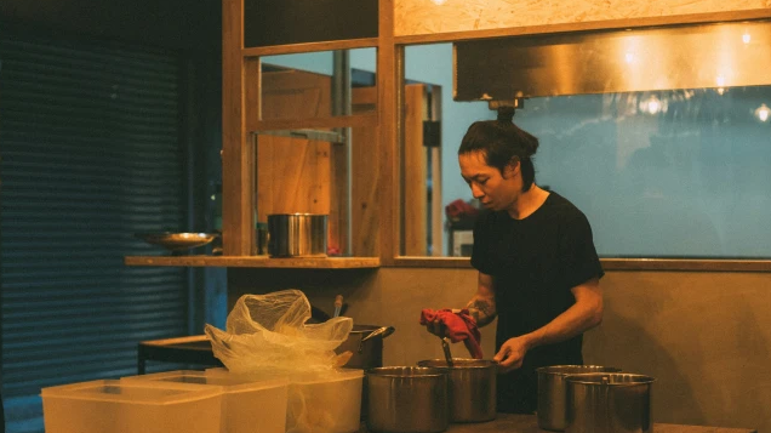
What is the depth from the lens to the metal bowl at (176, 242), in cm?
529.7
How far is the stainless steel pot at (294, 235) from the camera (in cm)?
494.1
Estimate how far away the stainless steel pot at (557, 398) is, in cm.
274.9
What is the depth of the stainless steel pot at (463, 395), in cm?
288.3
